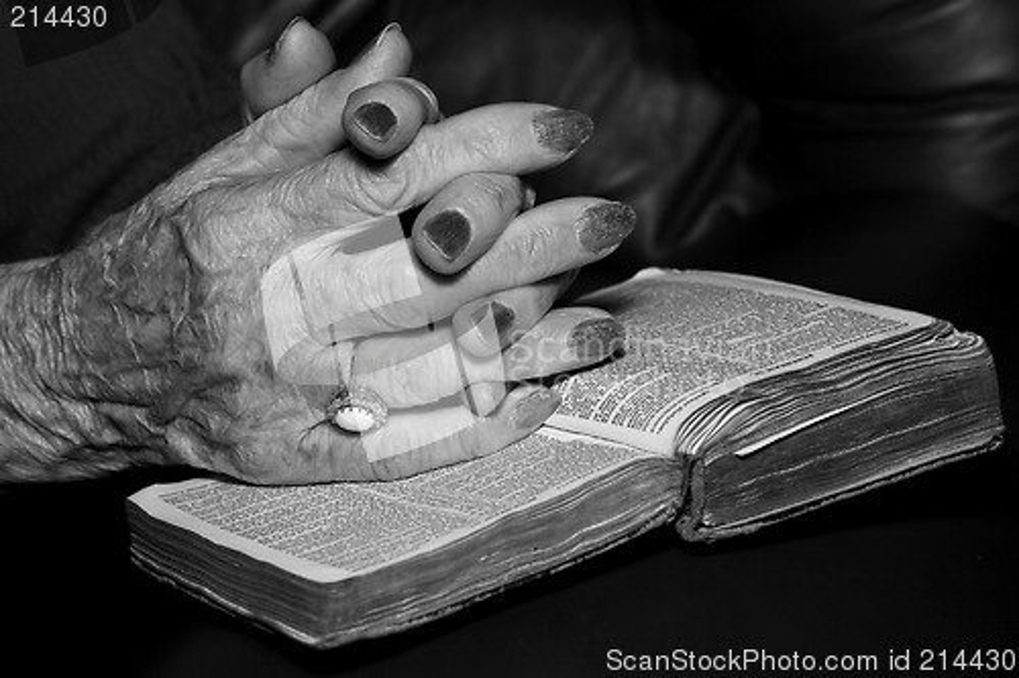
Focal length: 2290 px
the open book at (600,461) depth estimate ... 537 millimetres
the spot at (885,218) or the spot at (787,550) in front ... the spot at (787,550)
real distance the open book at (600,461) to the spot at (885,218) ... 279 millimetres
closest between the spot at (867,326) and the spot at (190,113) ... the spot at (867,326)
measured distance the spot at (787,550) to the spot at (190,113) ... 299 millimetres
